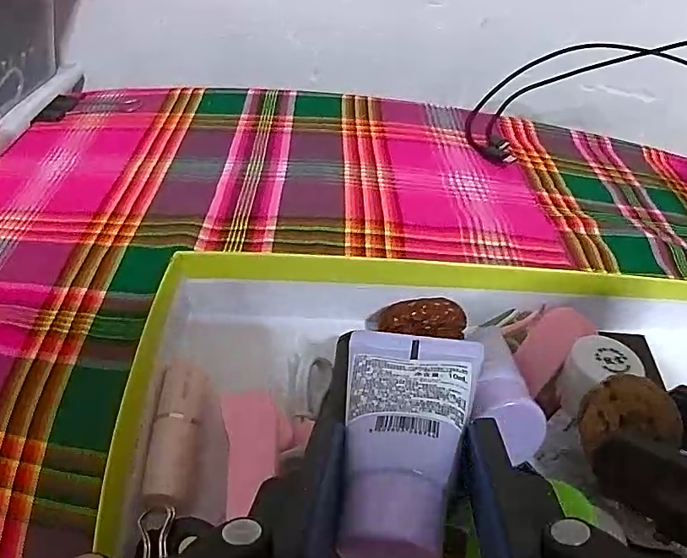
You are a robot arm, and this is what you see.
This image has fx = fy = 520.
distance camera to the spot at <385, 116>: 38.8 centimetres
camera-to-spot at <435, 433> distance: 11.1 centimetres
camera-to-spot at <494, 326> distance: 19.9 centimetres
